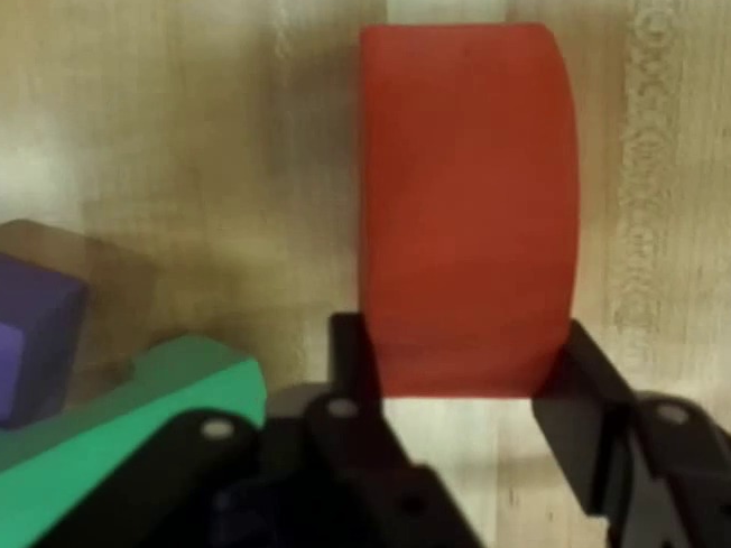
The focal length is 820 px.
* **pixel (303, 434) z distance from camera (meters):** 0.12
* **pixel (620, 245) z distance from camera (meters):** 0.20
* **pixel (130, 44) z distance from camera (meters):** 0.20
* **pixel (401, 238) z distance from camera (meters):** 0.15
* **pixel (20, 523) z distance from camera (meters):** 0.15
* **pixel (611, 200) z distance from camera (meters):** 0.20
